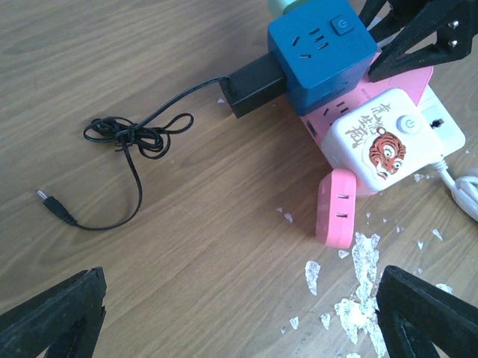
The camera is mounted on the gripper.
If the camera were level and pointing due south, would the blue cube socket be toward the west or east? west
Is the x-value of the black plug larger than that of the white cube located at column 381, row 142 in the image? no
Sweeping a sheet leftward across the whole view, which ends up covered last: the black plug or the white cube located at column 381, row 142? the black plug
